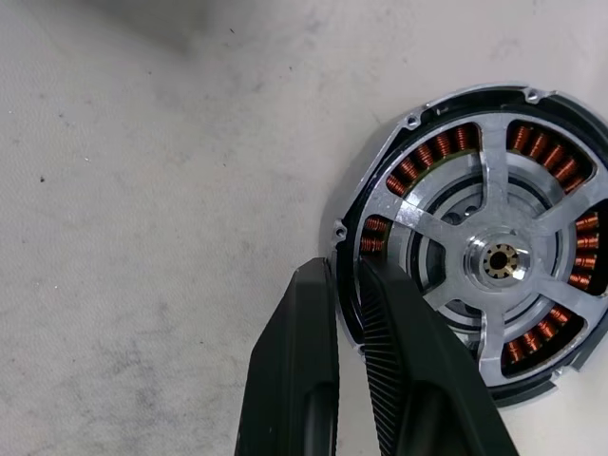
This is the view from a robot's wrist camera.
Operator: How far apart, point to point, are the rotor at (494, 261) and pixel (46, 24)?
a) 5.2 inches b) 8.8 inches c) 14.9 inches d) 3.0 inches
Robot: a)
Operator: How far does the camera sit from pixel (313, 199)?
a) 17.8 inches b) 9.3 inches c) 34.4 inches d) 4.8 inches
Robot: d)
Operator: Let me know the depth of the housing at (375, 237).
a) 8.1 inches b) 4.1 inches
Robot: b)
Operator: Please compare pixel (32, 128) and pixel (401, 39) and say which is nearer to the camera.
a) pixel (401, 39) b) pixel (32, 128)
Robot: b)
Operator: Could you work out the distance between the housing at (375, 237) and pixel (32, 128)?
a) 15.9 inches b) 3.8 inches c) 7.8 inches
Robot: b)
